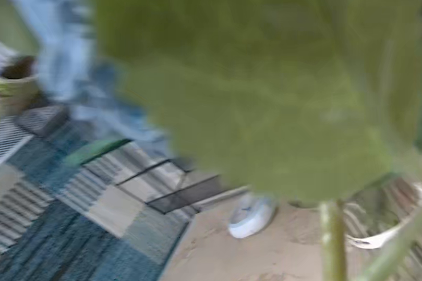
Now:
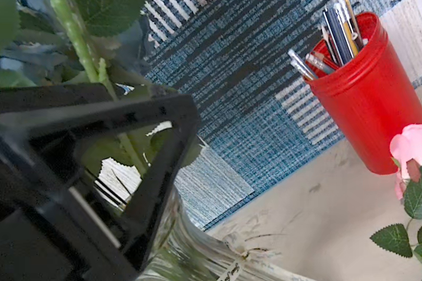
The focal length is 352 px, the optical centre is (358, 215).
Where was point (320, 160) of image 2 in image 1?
out of view
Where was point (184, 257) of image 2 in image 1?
[384, 192]
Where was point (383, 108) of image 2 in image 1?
out of view
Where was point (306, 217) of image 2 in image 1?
out of view
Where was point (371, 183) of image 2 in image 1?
out of view
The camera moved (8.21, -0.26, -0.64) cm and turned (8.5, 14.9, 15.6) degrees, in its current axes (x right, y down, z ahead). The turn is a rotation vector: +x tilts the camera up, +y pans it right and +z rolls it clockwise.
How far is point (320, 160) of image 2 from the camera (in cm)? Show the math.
In image 1: out of view, so can't triangulate
Estimated depth ≈ 58.3 cm
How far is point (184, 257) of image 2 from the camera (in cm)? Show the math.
In image 1: (384, 192)
Lens distortion: small
Corrected for the turn = (384, 192) rotated by (-8.5, -14.9, -15.6) degrees = (292, 250)
Parallax in x = 292 - 184 = 108 px
Pixels from centre = 292 - 358 = -66 px
Depth = (focal length × move right - pixels from centre × move ahead) / parallax = (352 × 8.21 - (-66) × (-0.64)) / 108 = (2889.92 - 42.24) / 108 = 2847.68 / 108 = 26.4 cm
